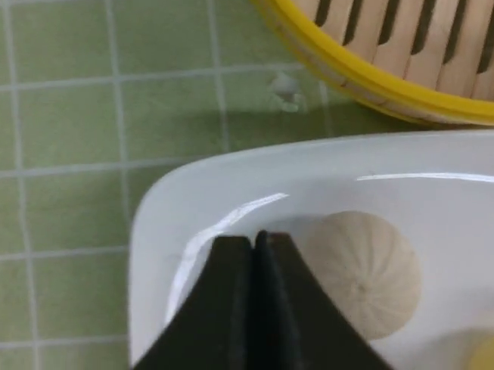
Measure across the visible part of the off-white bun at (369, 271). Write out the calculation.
Real span ≈ 5.0 cm
Edge pixels: (331, 215), (405, 323)
Apparent span = √((405 - 331)² + (323 - 215)²) = 131 px
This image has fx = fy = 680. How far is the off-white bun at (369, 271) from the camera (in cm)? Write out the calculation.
Distance = focal length · real span / apparent span = 680 · 5.0 / 131 = 26.0 cm
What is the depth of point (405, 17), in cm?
28.9
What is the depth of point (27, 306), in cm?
31.5
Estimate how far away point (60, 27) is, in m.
0.32
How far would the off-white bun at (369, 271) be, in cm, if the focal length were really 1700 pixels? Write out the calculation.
Distance = focal length · real span / apparent span = 1700 · 5.0 / 131 = 64.9 cm
